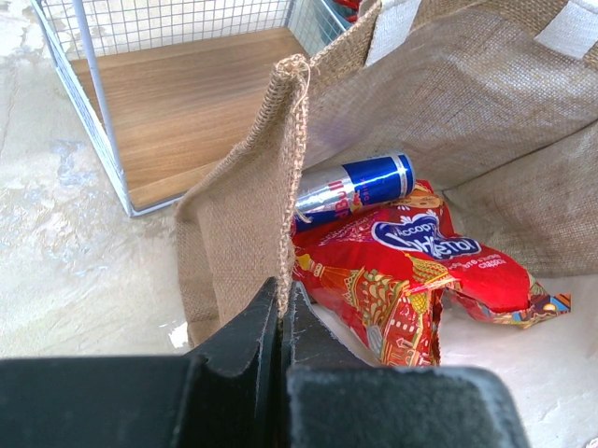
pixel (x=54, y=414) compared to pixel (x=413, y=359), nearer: Pixel (x=54, y=414).
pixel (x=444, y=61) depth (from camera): 270 millimetres.
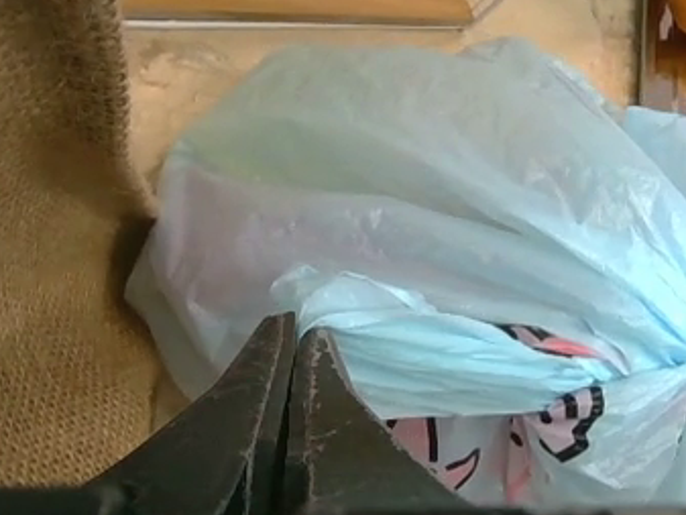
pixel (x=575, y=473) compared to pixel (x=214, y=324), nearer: Pixel (x=575, y=473).
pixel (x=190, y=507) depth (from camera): 68 millimetres.
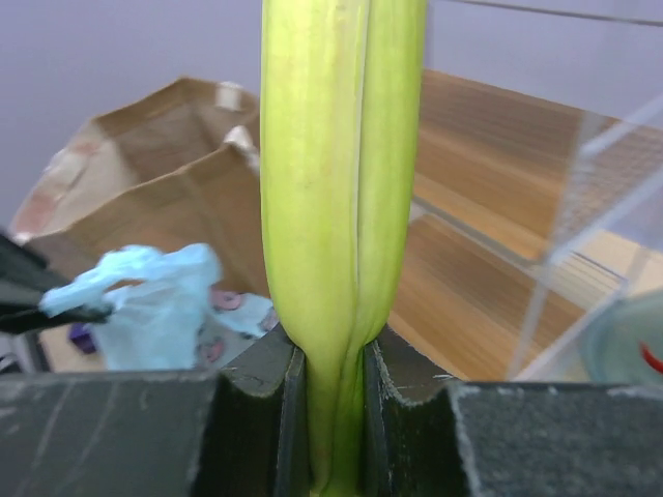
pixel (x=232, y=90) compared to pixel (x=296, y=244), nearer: Pixel (x=296, y=244).
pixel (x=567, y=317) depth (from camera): 482 millimetres.
